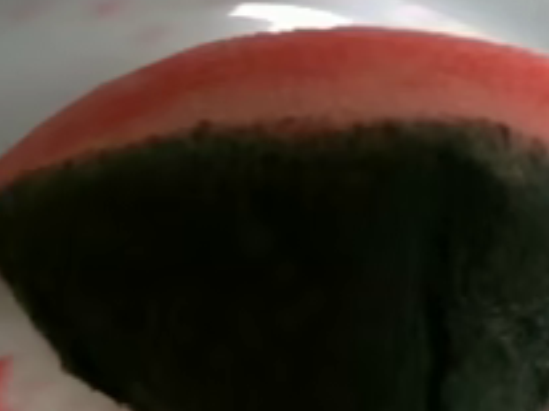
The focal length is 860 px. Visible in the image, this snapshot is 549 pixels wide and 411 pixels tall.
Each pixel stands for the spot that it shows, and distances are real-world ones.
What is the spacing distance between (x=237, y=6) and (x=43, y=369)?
61 mm

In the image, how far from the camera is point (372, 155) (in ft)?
0.177

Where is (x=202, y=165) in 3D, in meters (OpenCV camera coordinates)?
(-0.004, -0.003, 0.054)

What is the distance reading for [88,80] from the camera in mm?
128

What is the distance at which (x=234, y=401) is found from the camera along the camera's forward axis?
60mm

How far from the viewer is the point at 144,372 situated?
0.197 feet

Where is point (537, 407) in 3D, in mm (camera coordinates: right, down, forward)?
(20, 16, 66)

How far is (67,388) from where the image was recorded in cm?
13.4

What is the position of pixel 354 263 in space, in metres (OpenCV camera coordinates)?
(0.005, 0.004, 0.055)

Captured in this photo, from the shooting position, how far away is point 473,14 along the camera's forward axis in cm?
12.9

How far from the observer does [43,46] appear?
0.413 ft

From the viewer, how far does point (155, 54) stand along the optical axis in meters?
0.129

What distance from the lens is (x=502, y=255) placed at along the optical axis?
57 mm
